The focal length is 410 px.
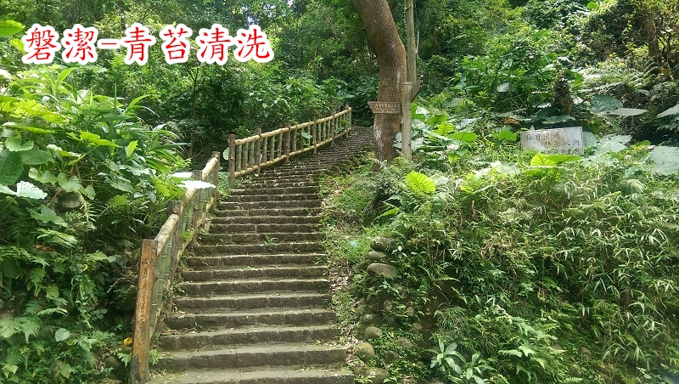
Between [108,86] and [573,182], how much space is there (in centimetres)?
975

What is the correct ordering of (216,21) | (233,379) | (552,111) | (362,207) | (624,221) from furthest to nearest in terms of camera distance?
(216,21), (552,111), (362,207), (624,221), (233,379)

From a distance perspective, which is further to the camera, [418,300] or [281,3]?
[281,3]

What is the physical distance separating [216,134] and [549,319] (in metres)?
8.95

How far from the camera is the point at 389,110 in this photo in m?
6.70

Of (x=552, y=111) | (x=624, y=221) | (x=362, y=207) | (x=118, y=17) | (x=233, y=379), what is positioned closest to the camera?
(x=233, y=379)

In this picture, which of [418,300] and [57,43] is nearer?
[418,300]

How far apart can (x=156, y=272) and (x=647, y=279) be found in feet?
15.8

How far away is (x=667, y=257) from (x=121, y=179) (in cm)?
571

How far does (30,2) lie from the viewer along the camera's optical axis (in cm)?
1139

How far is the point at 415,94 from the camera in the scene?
6.78 meters

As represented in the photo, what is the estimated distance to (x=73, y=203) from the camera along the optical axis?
12.9ft

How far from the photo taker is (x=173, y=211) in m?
4.59

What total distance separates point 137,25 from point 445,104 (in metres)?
6.99

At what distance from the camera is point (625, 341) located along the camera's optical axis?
3973 millimetres

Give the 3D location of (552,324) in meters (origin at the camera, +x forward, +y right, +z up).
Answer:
(3.96, 2.06, -1.27)

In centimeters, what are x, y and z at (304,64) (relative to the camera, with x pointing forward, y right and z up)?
(1961, -168, 610)

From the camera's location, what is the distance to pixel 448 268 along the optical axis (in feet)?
14.6

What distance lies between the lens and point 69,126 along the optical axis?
13.7 feet

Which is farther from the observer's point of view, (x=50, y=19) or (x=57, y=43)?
(x=50, y=19)

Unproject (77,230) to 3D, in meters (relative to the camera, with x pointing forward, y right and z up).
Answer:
(3.89, -2.48, -0.37)

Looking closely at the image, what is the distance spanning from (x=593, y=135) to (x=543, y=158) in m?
2.77

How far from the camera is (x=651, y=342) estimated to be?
393 centimetres
